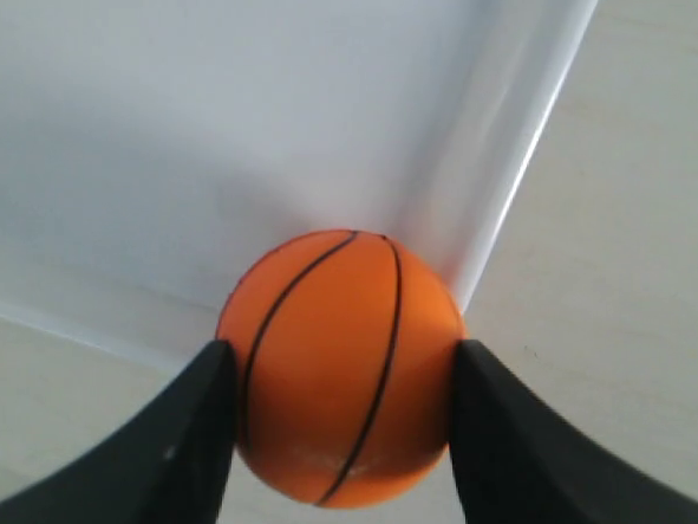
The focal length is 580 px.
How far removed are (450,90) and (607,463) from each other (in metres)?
0.095

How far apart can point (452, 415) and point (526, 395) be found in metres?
0.024

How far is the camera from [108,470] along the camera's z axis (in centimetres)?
7.4

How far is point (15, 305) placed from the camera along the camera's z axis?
173 mm

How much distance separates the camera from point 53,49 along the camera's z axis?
14.8 cm

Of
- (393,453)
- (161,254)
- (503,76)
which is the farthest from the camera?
(161,254)

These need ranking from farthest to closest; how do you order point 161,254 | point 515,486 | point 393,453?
point 161,254, point 393,453, point 515,486

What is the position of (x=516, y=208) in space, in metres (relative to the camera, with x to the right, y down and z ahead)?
(0.044, -0.014, 0.153)

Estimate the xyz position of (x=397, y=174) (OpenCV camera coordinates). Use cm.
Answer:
(1.3, -2.3, 15.2)

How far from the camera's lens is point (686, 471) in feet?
0.573

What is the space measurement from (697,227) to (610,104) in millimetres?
40

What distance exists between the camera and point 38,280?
0.170m

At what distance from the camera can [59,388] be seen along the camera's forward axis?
0.182 m

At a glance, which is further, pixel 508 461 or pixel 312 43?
pixel 312 43

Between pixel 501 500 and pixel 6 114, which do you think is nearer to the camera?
pixel 501 500

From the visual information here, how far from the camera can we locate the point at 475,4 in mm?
137

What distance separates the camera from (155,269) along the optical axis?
166mm

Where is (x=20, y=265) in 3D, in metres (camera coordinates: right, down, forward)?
(-0.094, 0.001, 0.169)

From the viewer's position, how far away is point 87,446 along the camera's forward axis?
0.188 meters

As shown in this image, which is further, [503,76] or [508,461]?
[503,76]

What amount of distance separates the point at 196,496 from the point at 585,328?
0.374 feet

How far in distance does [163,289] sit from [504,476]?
0.112 metres
